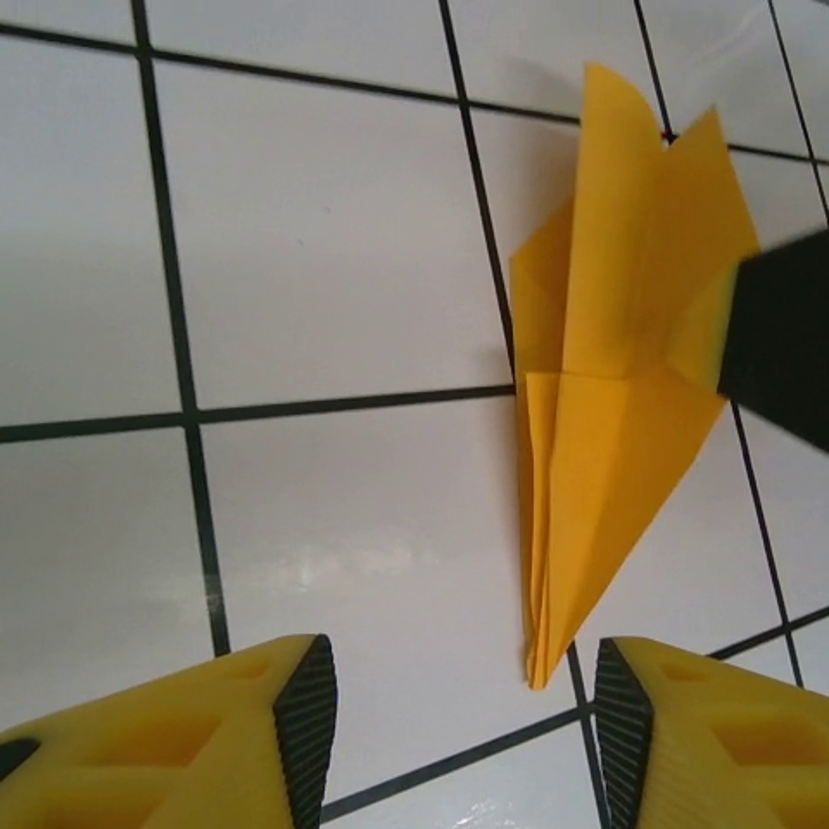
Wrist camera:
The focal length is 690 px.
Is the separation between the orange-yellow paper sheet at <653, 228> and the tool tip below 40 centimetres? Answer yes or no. Yes.
